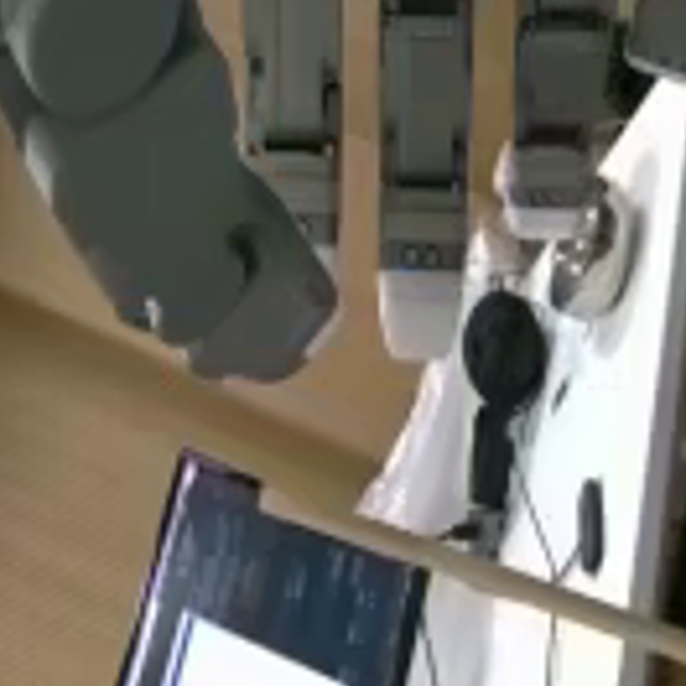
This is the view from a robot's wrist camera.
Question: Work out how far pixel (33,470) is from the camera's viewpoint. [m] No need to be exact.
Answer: around 2.58 m

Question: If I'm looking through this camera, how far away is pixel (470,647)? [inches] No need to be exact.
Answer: around 35 in

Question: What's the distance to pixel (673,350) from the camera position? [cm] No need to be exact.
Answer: around 55 cm

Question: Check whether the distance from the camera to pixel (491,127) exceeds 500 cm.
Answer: no

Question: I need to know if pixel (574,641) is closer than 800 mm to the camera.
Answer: yes

